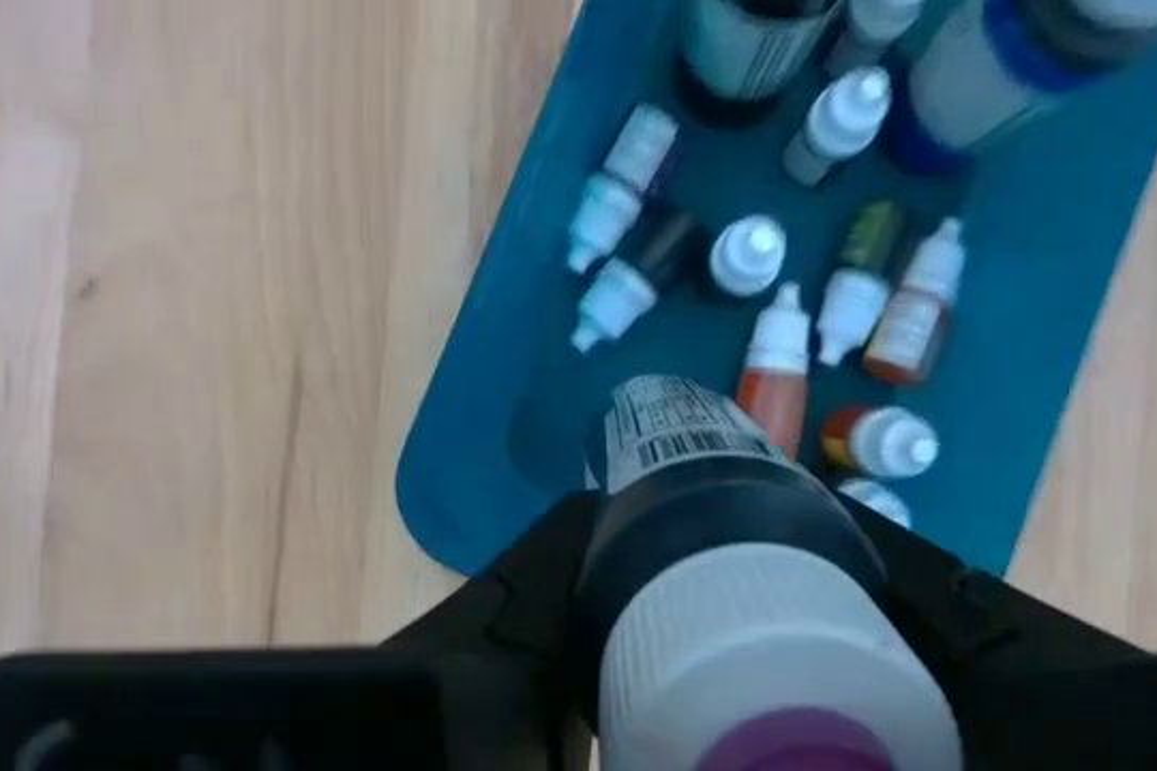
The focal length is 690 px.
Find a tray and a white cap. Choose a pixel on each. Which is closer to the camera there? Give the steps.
Tray: pixel (1044, 202), depth ≈ 21.6 cm
White cap: pixel (748, 247), depth ≈ 18.8 cm
Comparison: 18.8 < 21.6
Closer to the camera: white cap
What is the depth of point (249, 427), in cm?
20.8
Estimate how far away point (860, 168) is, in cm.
21.4
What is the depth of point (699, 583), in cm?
6.2
